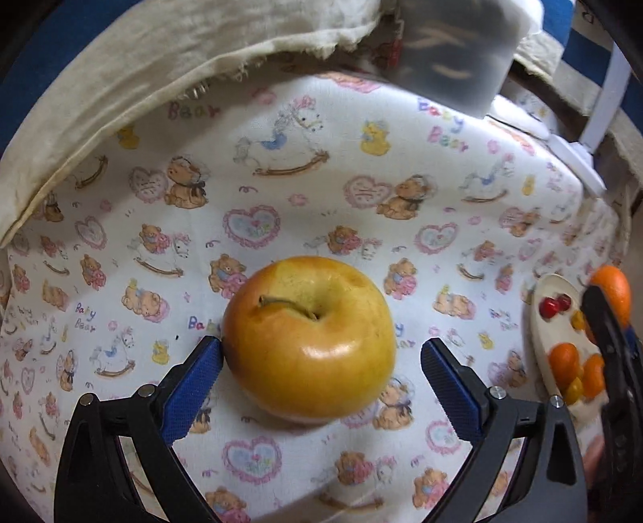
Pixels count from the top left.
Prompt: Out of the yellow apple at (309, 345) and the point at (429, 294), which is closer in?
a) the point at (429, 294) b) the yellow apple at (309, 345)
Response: b

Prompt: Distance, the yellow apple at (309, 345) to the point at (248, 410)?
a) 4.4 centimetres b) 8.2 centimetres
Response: b

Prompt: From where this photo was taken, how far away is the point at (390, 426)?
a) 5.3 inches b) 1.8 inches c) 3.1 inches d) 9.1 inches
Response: a

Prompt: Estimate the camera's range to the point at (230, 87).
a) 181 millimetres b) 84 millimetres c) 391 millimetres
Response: b

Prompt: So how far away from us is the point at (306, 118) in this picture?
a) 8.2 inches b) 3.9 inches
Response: b

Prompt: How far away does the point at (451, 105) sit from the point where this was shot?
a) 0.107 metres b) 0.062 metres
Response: a

